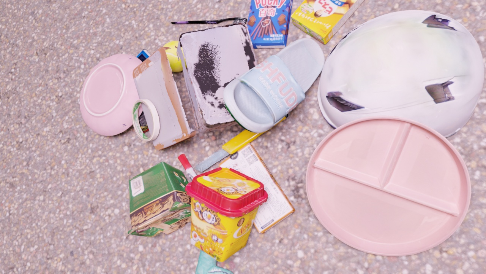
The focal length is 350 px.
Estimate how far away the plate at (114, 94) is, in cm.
77.0
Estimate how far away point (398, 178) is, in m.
0.519
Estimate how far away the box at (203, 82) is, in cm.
65.7
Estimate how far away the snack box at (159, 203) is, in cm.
65.8
